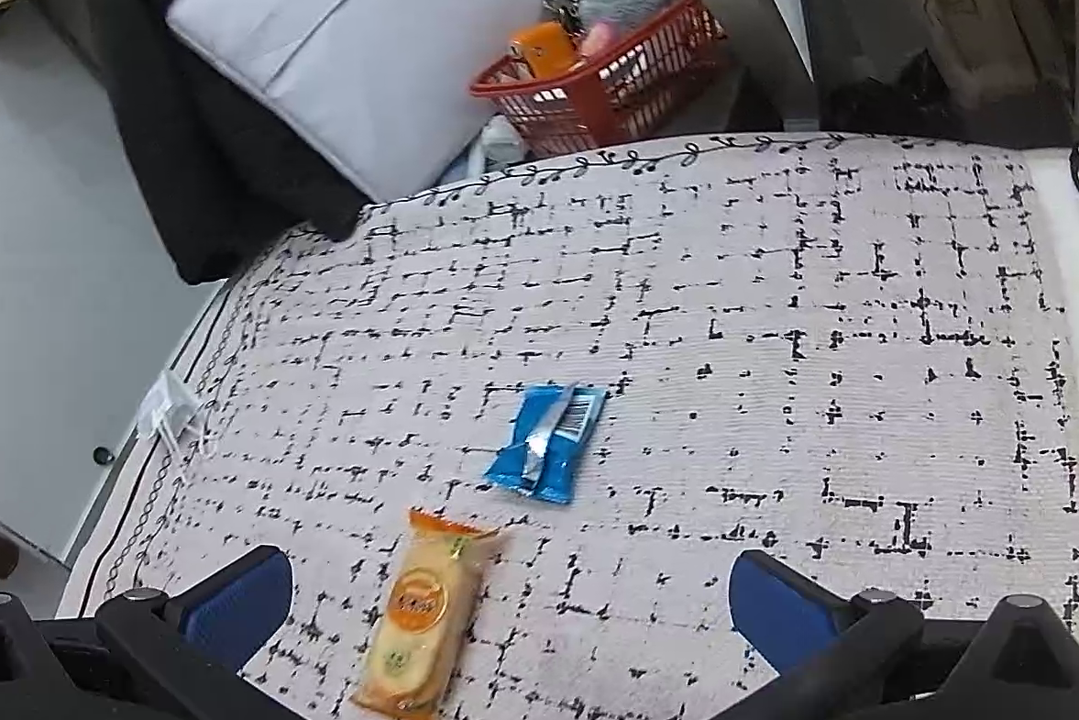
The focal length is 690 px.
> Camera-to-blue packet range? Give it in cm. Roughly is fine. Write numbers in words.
thirty-five centimetres
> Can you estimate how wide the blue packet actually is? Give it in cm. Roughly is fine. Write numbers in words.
four centimetres
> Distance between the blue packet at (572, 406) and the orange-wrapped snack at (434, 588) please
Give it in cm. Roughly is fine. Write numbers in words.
eleven centimetres
